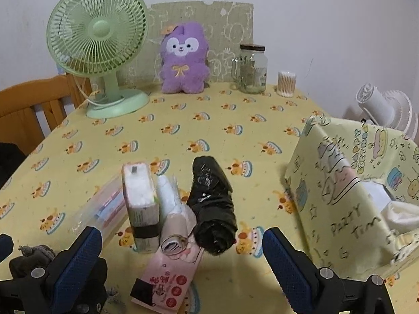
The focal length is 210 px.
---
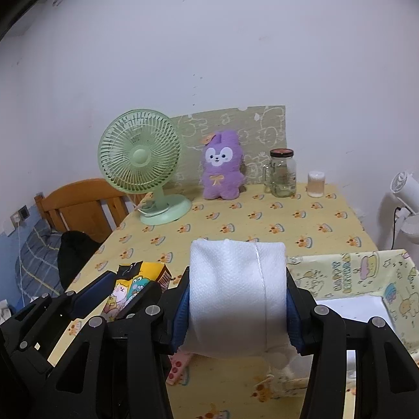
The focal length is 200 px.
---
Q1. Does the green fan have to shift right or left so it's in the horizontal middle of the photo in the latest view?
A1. right

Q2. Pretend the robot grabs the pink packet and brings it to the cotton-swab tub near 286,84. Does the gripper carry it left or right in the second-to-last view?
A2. right

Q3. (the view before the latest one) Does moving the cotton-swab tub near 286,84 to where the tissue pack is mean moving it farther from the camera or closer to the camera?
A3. closer

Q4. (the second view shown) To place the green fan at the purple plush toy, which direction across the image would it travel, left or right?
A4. right

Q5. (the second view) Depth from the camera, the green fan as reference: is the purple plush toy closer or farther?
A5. farther

